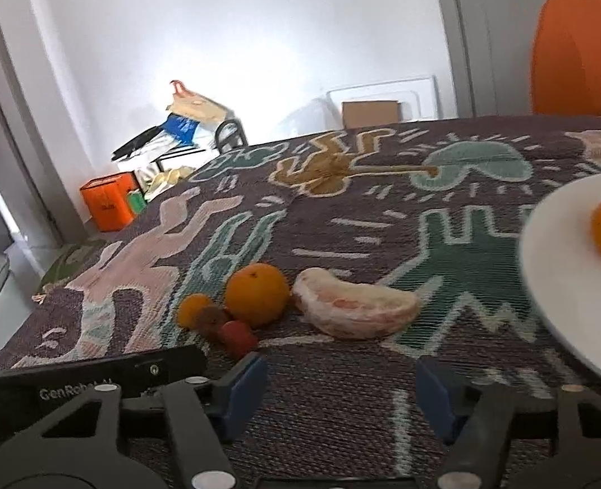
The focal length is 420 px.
Prompt: Would you say the point at (551,346) lies more than 3 inches from where the camera is? Answer yes or no.
Response: yes

Prompt: How far into the scene is the point at (384,122), counting from the camera?
Response: about 65.2 inches

Prompt: Estimate the extra distance from the camera to the point at (238,172) compared with the point at (183,286).
Response: about 7.3 inches

Prompt: Depth reading at the point at (475,278)?
Response: about 9.5 inches

Prompt: From where this photo was taken, how far away is the point at (116,118)?
Response: about 88.0 inches

Prompt: Guess how far the point at (39,32) is from the lens.
Response: about 80.1 inches

Prompt: How far is the point at (475,278) from the point at (384,122)?
Response: about 60.1 inches

